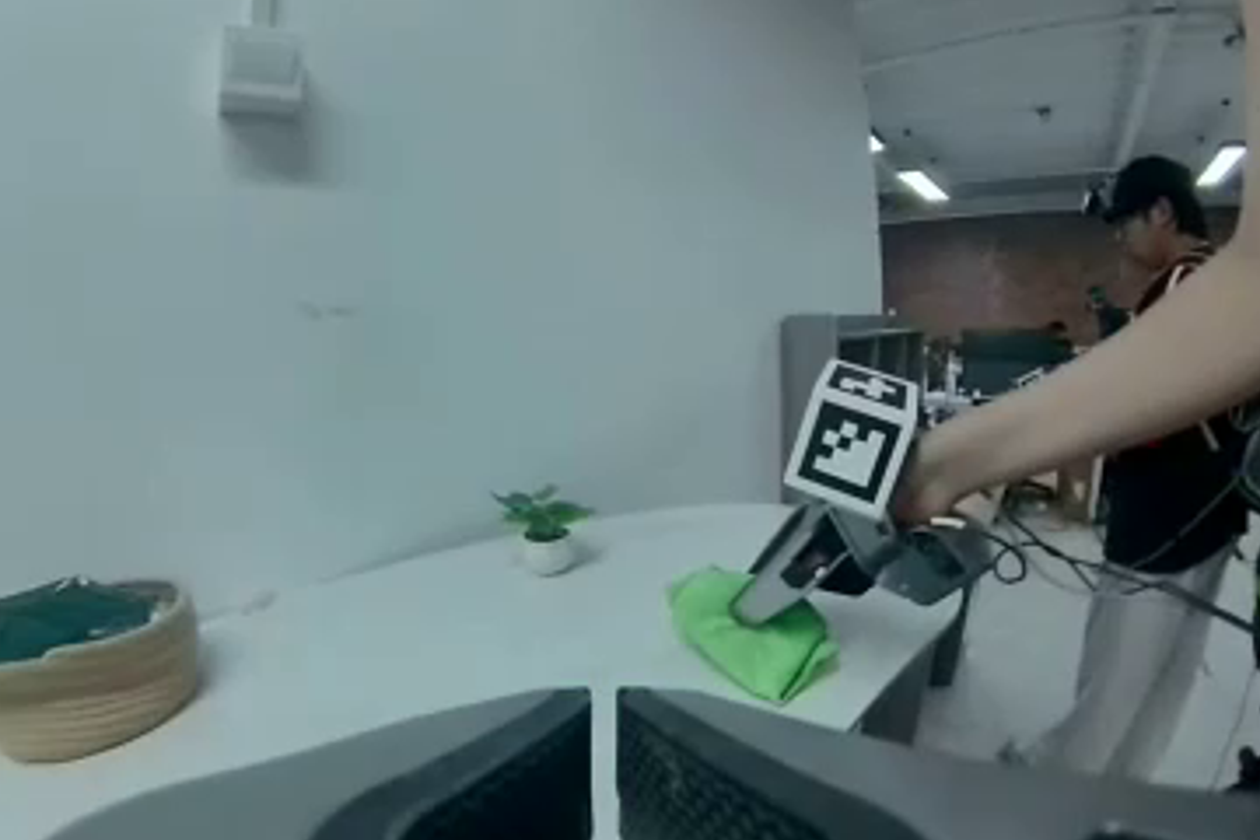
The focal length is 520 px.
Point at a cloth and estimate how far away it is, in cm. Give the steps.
Pixel: (747, 631)
Endpoints: (674, 581), (820, 678)
Apparent span = √((820 - 674)² + (678 - 581)²) = 175 px
Physical span ≈ 13.9 cm
Depth = focal length × physical span / apparent span = 520 × 13.9 / 175 = 41.3 cm
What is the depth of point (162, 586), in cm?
39.0
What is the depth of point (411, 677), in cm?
40.8
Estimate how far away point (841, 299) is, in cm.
153.5
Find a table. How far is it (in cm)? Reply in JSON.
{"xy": [379, 628], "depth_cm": 48.4}
